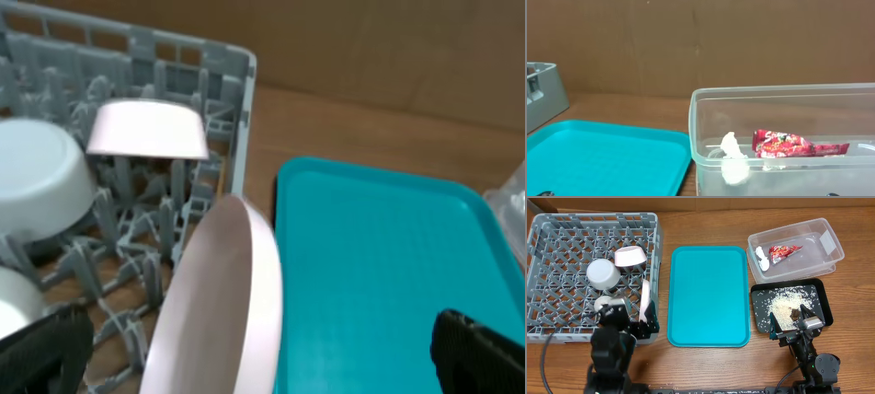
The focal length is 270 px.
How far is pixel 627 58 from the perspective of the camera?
65.1 cm

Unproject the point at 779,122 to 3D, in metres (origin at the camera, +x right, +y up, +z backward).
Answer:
(0.126, -0.040, -0.444)

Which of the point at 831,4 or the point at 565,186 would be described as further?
the point at 831,4

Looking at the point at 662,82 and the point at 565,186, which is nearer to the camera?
the point at 565,186

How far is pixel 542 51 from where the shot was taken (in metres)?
0.698

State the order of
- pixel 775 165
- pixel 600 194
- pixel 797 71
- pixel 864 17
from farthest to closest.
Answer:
pixel 797 71 → pixel 864 17 → pixel 600 194 → pixel 775 165

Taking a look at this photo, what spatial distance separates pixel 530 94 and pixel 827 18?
0.597m

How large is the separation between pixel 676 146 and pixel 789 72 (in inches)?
11.50

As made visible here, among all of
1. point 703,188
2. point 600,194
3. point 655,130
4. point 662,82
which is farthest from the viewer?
point 662,82

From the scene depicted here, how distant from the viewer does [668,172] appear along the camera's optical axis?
0.399 m

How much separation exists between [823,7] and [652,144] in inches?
15.87

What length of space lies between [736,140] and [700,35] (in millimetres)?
254

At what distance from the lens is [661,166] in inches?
16.23

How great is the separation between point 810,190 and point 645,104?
43.7 centimetres

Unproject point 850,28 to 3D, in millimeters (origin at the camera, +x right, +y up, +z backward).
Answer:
(280, 131, -528)

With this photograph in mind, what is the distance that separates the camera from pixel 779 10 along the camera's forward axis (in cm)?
54.0

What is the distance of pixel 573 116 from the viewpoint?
58.3cm

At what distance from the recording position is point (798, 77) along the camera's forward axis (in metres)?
0.585

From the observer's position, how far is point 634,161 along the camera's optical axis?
42.7 cm

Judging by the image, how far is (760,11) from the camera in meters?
0.548

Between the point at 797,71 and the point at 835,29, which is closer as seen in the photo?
the point at 835,29

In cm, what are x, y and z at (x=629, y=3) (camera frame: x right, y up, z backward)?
(-15.6, 20.7, -59.5)

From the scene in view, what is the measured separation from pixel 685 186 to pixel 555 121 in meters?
0.354
